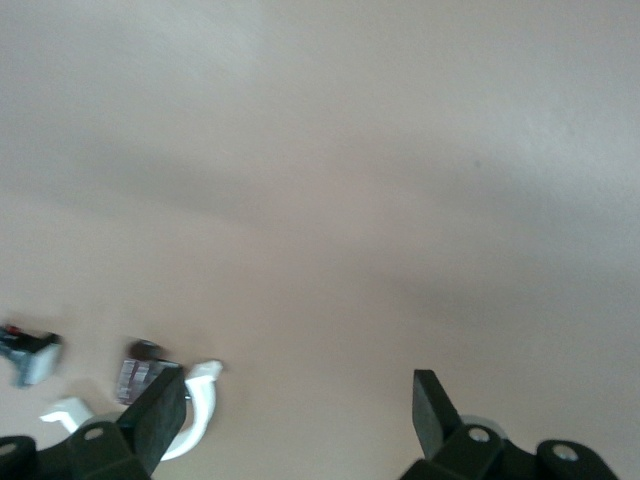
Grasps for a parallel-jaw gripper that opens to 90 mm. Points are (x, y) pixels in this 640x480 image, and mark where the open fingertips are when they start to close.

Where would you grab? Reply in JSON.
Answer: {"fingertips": [[190, 405], [222, 414]]}

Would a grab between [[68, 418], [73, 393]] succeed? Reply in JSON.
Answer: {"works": true}

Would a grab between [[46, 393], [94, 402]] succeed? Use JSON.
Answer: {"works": false, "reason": "slips"}

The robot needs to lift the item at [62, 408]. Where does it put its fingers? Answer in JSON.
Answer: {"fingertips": [[46, 400], [94, 410]]}

